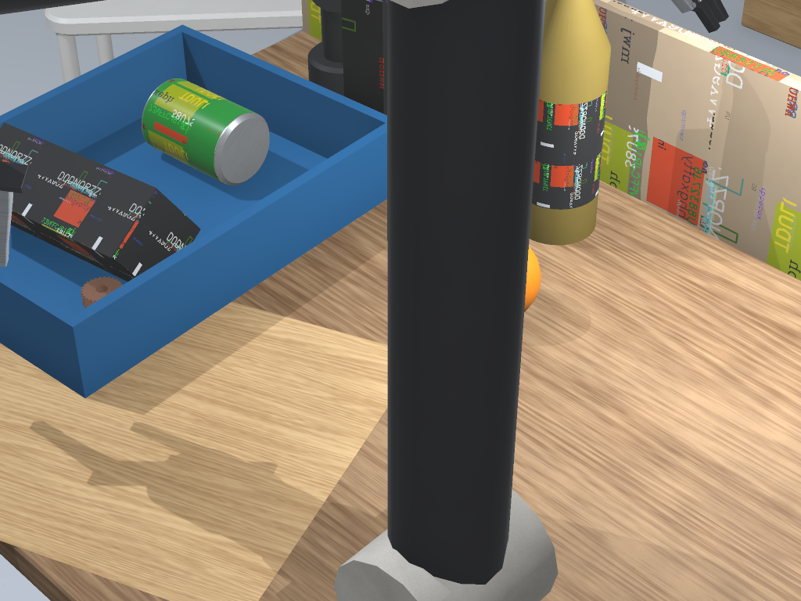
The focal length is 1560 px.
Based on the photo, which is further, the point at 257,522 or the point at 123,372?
the point at 123,372

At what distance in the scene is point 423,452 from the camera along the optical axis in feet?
2.638

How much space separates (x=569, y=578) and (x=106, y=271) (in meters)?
0.530

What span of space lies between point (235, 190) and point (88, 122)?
6.90 inches

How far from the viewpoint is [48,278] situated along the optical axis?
1398 mm

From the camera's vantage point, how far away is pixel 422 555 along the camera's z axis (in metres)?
0.852

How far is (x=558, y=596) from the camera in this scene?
110.7cm

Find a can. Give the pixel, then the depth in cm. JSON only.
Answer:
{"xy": [206, 131], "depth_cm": 147.5}

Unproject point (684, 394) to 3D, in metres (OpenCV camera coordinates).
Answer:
(0.232, 0.077, 1.276)

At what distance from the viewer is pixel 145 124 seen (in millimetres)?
1520

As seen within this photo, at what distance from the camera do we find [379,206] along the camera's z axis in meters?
1.491

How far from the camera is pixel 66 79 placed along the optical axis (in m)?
2.452

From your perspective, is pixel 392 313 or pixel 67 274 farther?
pixel 67 274

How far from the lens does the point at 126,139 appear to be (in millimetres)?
1582

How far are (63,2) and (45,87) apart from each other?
2.358 metres

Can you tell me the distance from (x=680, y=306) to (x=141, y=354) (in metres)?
0.468

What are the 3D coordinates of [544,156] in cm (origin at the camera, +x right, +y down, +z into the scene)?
(12.8, -12.8, 138.5)
